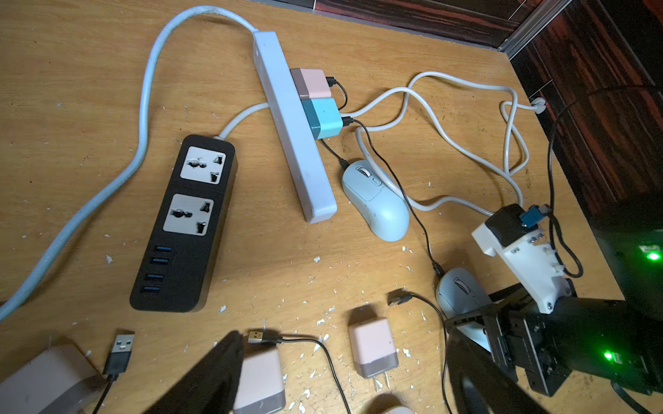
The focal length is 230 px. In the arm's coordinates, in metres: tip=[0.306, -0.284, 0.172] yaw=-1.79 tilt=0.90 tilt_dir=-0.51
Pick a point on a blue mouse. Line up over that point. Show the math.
Blue mouse: pixel (381, 206)
Spot straight below the gripper: (285, 321)
Gap right in the image: about 0.098 m
Gap up in the image: about 0.118 m
Image right, in the arm's axes = (cos(yaw), sin(yaw)) = (cos(-1.79), sin(-1.79)) = (-0.217, -0.976)
Image up, in the arm's axes = (-sin(yaw), cos(yaw)) = (0.976, -0.217)
Move = gap right * image right + gap up * image up = 0.098 * (-0.217, -0.976) + 0.118 * (0.976, -0.217) = (0.094, -0.121) m
New position = tip + move = (0.306, -0.284) + (0.094, -0.121) = (0.400, -0.405) m
Distance to move = sqrt(0.094^2 + (-0.121)^2) = 0.153 m
Already lined up (within 0.02 m)? 0.153 >= 0.02, so no
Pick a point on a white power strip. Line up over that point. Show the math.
White power strip: pixel (316, 199)
Spot straight below the gripper: (285, 321)
Gap right in the image: about 0.016 m
Gap up in the image: about 0.109 m
Image right, in the arm's axes = (cos(yaw), sin(yaw)) = (cos(-1.79), sin(-1.79)) = (-0.217, -0.976)
Image up, in the arm's axes = (-sin(yaw), cos(yaw)) = (0.976, -0.217)
Move = gap right * image right + gap up * image up = 0.016 * (-0.217, -0.976) + 0.109 * (0.976, -0.217) = (0.103, -0.039) m
New position = tip + move = (0.306, -0.284) + (0.103, -0.039) = (0.409, -0.323) m
Distance to move = sqrt(0.103^2 + (-0.039)^2) = 0.110 m
Already lined up (within 0.02 m)? 0.110 >= 0.02, so no
